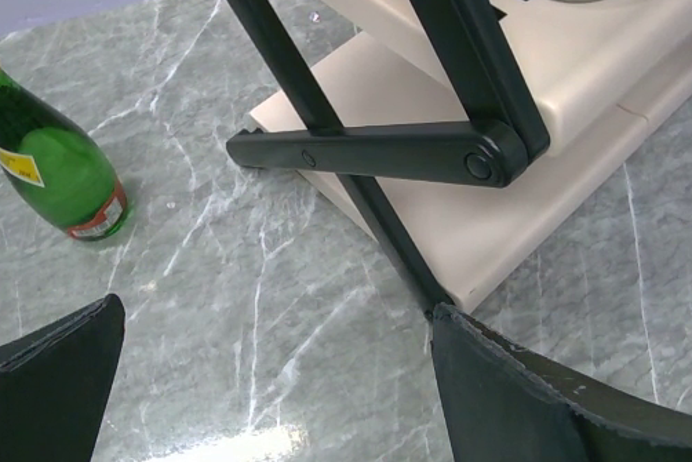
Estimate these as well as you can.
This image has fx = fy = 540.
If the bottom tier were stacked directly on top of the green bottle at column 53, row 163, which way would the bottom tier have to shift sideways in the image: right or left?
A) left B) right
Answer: A
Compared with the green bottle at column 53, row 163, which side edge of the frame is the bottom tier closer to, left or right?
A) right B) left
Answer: A
